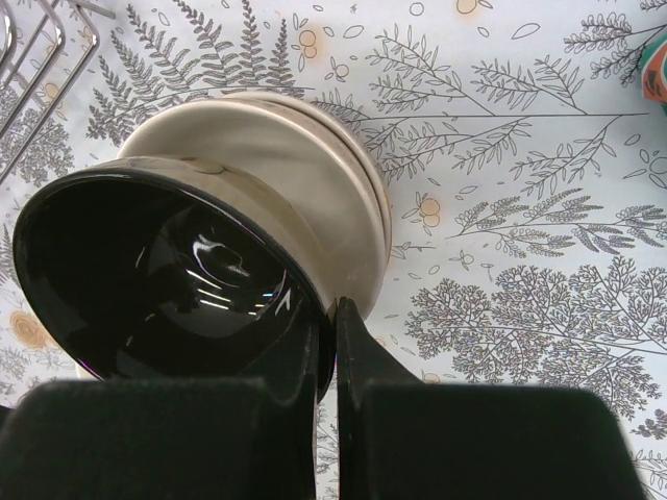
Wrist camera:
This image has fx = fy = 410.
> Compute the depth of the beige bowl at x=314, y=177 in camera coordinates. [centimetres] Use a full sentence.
In camera coordinates, the beige bowl at x=314, y=177 has a depth of 14.2 centimetres.
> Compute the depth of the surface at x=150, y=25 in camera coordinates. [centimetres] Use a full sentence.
In camera coordinates, the surface at x=150, y=25 has a depth of 23.1 centimetres.
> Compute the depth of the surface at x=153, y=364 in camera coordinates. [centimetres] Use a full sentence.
In camera coordinates, the surface at x=153, y=364 has a depth of 16.6 centimetres.
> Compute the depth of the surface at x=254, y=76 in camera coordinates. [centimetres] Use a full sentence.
In camera coordinates, the surface at x=254, y=76 has a depth of 22.5 centimetres.
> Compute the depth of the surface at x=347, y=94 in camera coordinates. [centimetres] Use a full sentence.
In camera coordinates, the surface at x=347, y=94 has a depth of 21.4 centimetres.
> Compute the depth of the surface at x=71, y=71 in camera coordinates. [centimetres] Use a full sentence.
In camera coordinates, the surface at x=71, y=71 has a depth of 25.7 centimetres.
